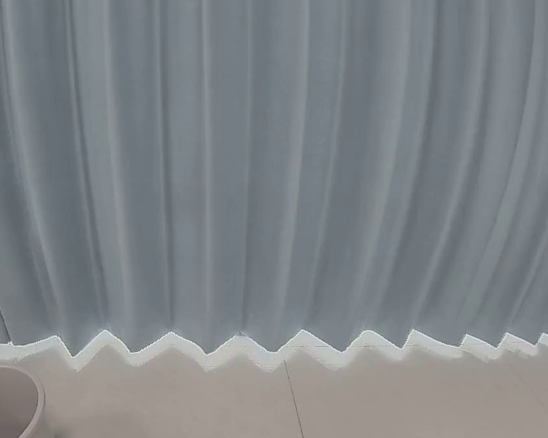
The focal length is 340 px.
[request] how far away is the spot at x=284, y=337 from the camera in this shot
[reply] 35.2 inches
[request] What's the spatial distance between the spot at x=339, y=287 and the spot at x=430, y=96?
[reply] 20.3 inches
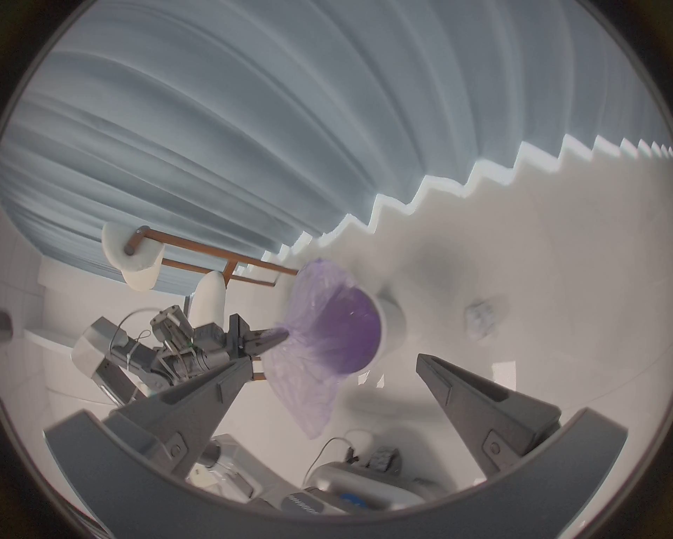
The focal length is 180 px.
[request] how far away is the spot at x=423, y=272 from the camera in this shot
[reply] 21.8 inches
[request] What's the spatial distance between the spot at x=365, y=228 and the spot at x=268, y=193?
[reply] 16.0 inches
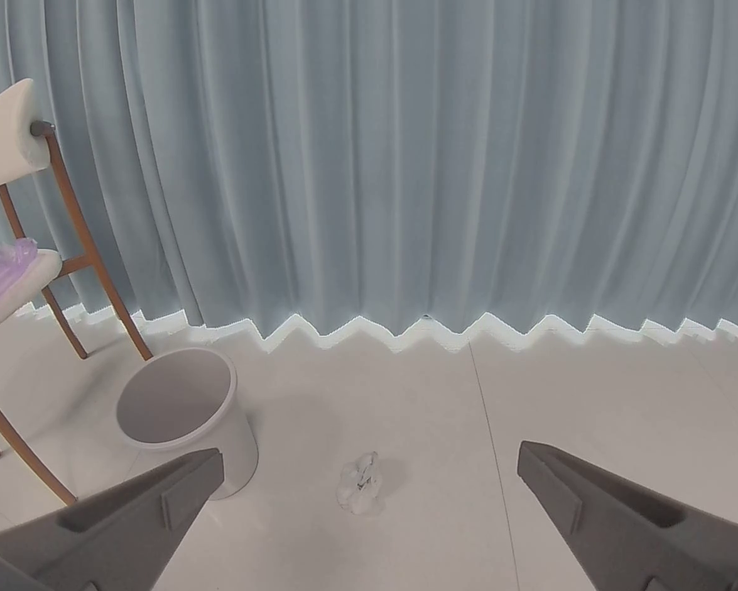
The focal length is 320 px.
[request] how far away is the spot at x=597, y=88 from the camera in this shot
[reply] 21.5 inches
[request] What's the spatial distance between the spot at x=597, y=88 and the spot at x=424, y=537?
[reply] 38.4 inches
